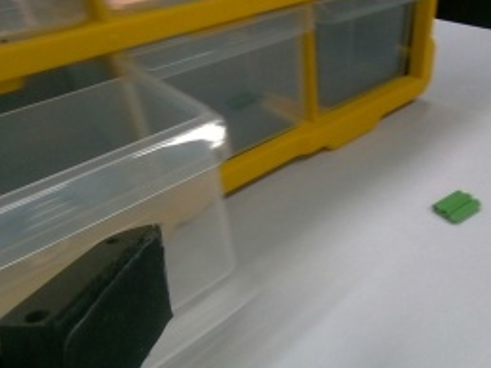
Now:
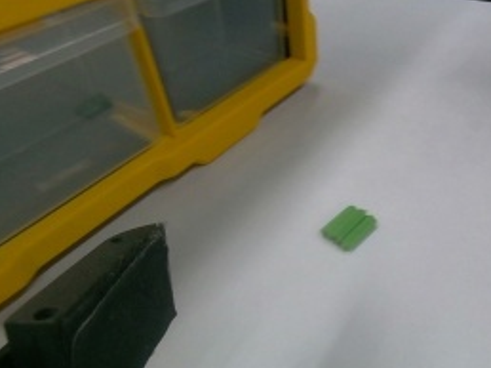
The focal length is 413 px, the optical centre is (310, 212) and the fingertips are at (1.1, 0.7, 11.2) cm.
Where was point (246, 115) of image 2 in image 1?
[369, 115]
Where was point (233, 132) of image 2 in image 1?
[356, 128]
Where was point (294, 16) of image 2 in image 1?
[417, 41]
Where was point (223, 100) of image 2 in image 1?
[351, 101]
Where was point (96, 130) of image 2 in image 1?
[248, 113]
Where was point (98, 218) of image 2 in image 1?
[250, 175]
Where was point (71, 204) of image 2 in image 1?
[234, 160]
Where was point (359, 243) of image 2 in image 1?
[465, 219]
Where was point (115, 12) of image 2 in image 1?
[299, 16]
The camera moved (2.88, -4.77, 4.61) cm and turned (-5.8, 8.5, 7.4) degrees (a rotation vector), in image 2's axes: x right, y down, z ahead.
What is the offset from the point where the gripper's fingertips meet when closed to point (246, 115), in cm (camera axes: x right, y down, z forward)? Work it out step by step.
Same point in image 1: (369, 115)
Lens distortion: small
Without the rotation = (369, 115) rotated by (5.8, -8.5, -7.4) degrees = (292, 68)
Parallax in y = 68 - 115 = -47 px
Pixels from centre = 68 - 212 = -144 px
Depth = (focal length * move down - pixels from centre * move ahead) / parallax = (413 * (-4.77) - (-144) * 4.61) / (-47) = (-1970.01 - (-663.84)) / (-47) = -1306.17 / (-47) = 27.8 cm
Right of the camera = (x - centre x) * depth / focal length = (246 - 310) * 27.8 / 413 = -4.3 cm
Down from the camera = (y - centre y) * depth / focal length = (115 - 212) * 27.8 / 413 = -6.5 cm
Offset = (right, down, depth) - fingertips = (-4.3, -6.5, 27.8) - (1.1, 0.7, 11.2) = (-5.4, -7.2, 16.6) cm
Would the fingertips close on that exact spot? no
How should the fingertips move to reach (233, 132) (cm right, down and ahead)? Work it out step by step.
Same point in image 1: (356, 128)
Lens distortion: small
Without the rotation = (356, 128) rotated by (5.8, -8.5, -7.4) degrees = (281, 82)
Parallax in y = 82 - 132 = -50 px
Pixels from centre = 82 - 212 = -130 px
Depth = (focal length * move down - pixels from centre * move ahead) / parallax = (413 * (-4.77) - (-130) * 4.61) / (-50) = (-1970.01 - (-599.3)) / (-50) = -1370.71 / (-50) = 27.4 cm
Right of the camera = (x - centre x) * depth / focal length = (233 - 310) * 27.4 / 413 = -5.1 cm
Down from the camera = (y - centre y) * depth / focal length = (132 - 212) * 27.4 / 413 = -5.3 cm
Offset = (right, down, depth) - fingertips = (-5.1, -5.3, 27.4) - (1.1, 0.7, 11.2) = (-6.2, -6.0, 16.2) cm
Would the fingertips close on that exact spot? no
